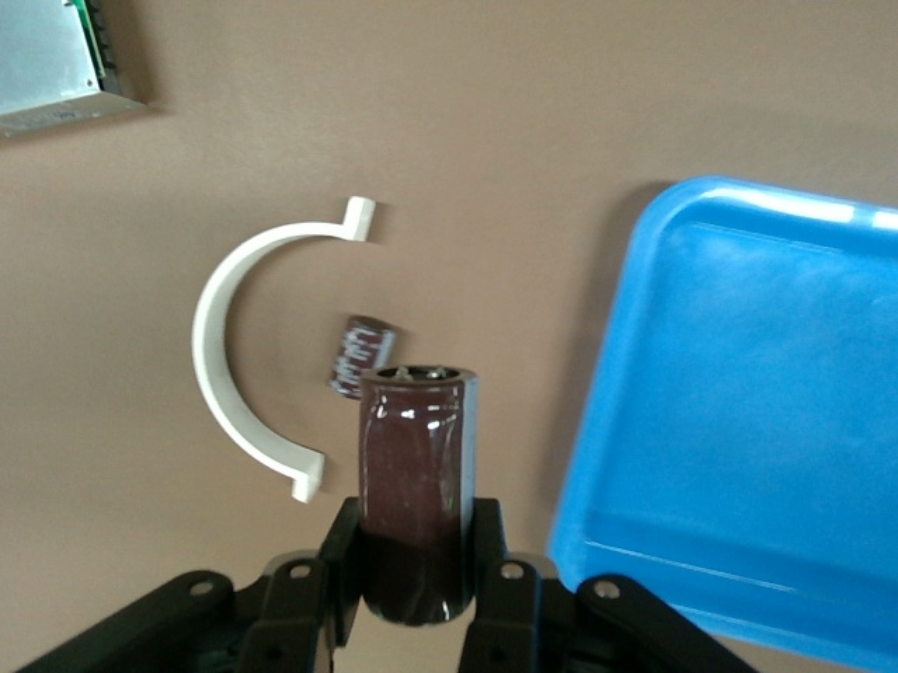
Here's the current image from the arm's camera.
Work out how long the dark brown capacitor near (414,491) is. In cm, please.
about 6.5 centimeters

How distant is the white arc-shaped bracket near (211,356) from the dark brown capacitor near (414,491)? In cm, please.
about 26.2 centimeters

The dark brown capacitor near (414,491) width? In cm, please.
about 3.0 centimeters

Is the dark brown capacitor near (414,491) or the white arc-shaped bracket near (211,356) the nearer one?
the dark brown capacitor

